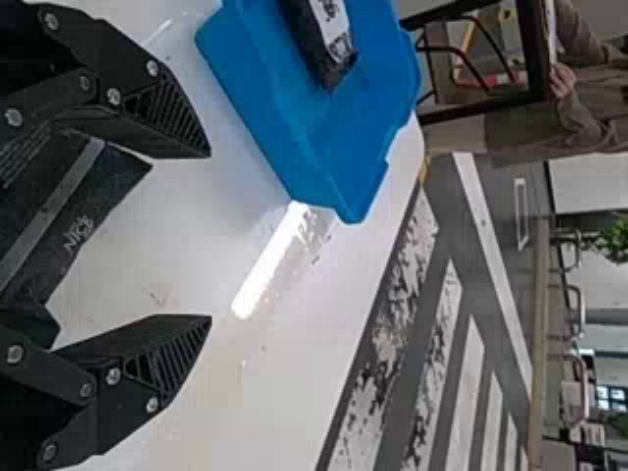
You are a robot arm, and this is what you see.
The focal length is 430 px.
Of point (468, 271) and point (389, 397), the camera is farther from point (468, 271).
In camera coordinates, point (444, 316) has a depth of 3.10 m.
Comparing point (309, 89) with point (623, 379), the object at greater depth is point (623, 379).
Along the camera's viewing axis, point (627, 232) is 7.82 m out.
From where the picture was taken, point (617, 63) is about 1.38 m away.
